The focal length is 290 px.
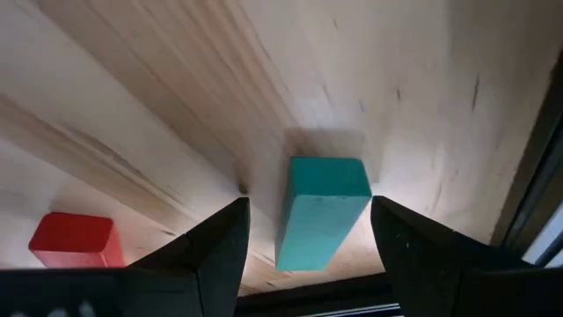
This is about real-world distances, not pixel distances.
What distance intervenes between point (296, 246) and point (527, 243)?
9.5cm

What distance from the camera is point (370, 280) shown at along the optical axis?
0.200 meters

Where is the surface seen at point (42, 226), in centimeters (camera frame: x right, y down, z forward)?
(-9.3, 2.6, 10.7)

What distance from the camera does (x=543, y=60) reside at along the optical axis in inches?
2.63

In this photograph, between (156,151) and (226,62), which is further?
(156,151)

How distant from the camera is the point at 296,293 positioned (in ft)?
0.701

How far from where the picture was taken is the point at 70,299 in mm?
36

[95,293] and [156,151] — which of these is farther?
[156,151]

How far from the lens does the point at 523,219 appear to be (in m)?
0.114

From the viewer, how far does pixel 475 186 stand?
112 millimetres

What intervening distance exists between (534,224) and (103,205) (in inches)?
6.46

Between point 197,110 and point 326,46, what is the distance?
36 millimetres

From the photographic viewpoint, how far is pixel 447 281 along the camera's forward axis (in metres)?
0.063

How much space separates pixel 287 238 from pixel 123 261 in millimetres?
107

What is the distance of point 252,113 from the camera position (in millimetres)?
76

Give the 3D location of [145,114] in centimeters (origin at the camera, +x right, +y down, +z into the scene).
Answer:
(-3.7, -1.2, 7.4)

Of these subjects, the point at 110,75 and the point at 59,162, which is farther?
the point at 59,162

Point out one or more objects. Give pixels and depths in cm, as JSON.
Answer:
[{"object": "green bar block", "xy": [321, 210], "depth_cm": 9.1}]
